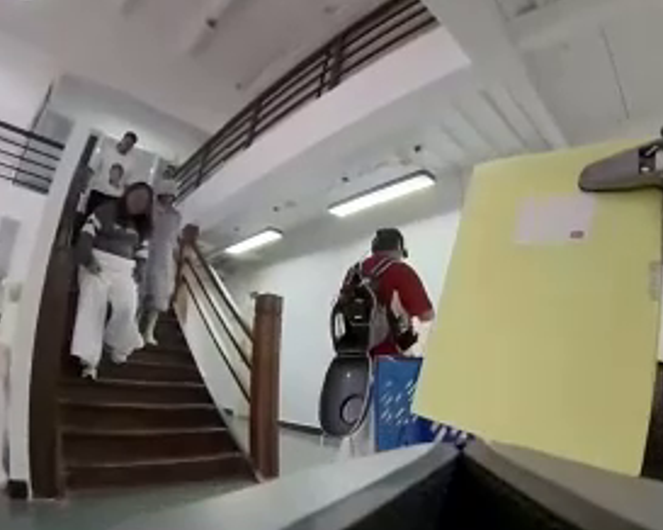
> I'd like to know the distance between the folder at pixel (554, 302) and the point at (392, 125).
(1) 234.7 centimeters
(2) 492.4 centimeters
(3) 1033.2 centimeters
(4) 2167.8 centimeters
(1) 234.7 centimeters
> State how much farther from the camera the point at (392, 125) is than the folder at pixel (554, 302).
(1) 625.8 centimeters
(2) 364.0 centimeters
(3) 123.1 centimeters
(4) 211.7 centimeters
(4) 211.7 centimeters
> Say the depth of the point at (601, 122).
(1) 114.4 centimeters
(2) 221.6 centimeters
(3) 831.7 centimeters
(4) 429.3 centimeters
(2) 221.6 centimeters
